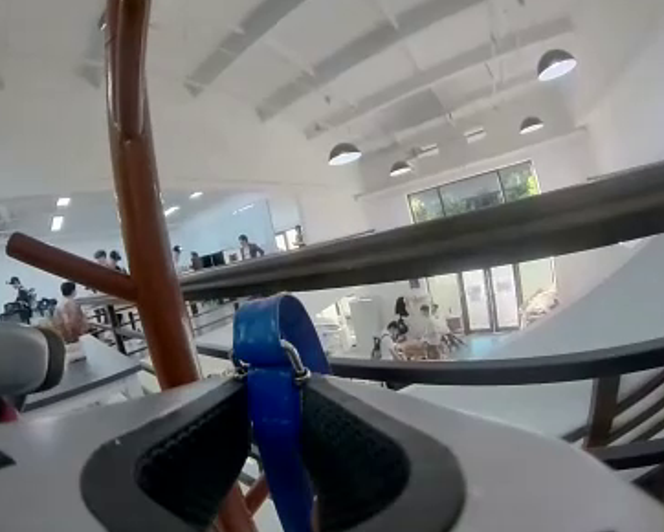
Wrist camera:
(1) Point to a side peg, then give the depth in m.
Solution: [87, 270], 0.13 metres
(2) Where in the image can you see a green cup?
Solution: There isn't a green cup in this view.
